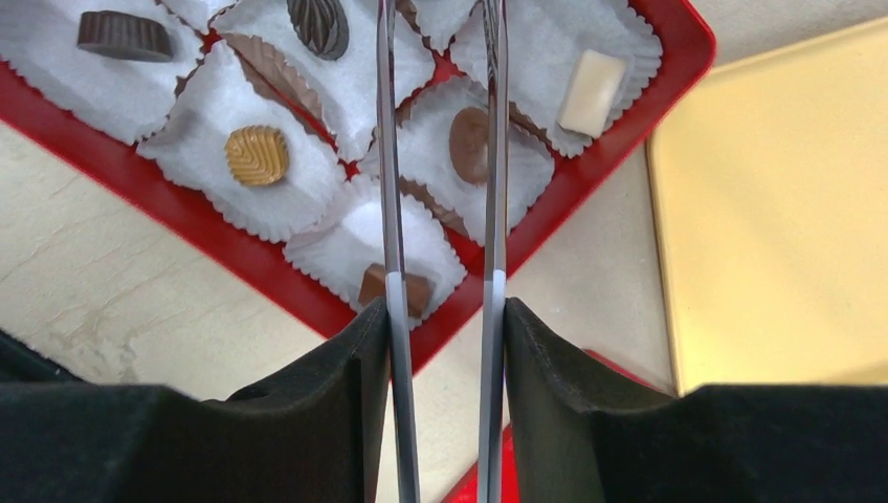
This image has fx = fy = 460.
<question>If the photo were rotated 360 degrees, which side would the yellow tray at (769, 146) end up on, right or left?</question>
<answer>right</answer>
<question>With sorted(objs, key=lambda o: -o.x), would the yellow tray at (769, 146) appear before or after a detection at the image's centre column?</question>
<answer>before</answer>
